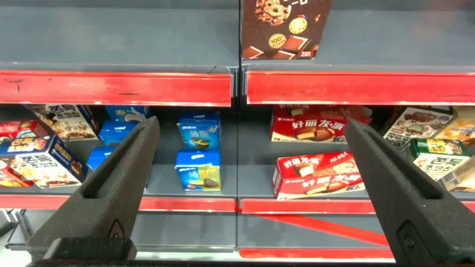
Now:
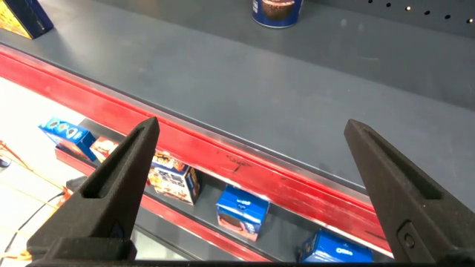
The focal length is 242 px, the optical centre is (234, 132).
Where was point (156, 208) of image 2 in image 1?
[48, 202]
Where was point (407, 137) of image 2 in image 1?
[162, 36]
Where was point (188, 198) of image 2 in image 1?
[71, 178]
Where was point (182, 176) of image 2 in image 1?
[46, 152]
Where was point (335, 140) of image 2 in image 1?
[100, 51]
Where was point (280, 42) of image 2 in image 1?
out of view
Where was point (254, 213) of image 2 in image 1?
hidden
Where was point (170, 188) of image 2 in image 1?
[47, 174]
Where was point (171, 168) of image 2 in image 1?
[32, 150]
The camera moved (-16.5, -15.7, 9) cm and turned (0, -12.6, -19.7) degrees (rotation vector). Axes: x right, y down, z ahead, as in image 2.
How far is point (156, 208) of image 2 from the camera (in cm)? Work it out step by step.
Same point in image 1: (48, 202)
Lens distortion: small
Corrected for the turn = (48, 202) rotated by (0, 12.6, 19.7) degrees = (110, 143)
Parallax in y = 143 - 208 = -65 px
Pixels from centre = 143 - 132 = 11 px
Depth = (focal length * move down - pixels from centre * move ahead) / parallax = (242 * (-15.7) - 11 * 9) / (-65) = (-3799.4 - 99) / (-65) = -3898.4 / (-65) = 60.0 cm
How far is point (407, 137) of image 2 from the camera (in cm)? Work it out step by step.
Same point in image 1: (162, 36)
Lens distortion: small
Corrected for the turn = (162, 36) rotated by (0, 12.6, 19.7) degrees = (251, 29)
Parallax in x = 251 - 407 = -156 px
Pixels from centre = 251 - 234 = 17 px
Depth = (focal length * move right - pixels from centre * move ahead) / parallax = (242 * (-16.5) - 17 * 9) / (-156) = (-3993 - 153) / (-156) = -4146 / (-156) = 26.6 cm
